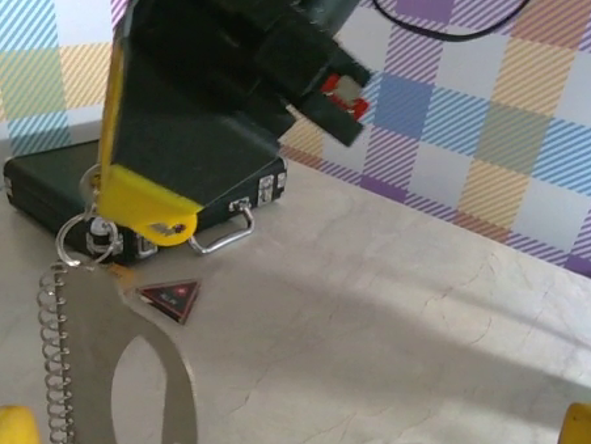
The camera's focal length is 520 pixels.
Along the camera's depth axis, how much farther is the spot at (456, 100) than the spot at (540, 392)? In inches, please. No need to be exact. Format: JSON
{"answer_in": 12}
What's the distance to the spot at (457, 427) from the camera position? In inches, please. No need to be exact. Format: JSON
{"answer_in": 16}
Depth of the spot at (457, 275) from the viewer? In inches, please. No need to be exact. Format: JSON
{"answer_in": 24}
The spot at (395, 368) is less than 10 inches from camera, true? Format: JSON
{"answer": false}
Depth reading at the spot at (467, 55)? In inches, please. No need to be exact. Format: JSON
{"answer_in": 29}
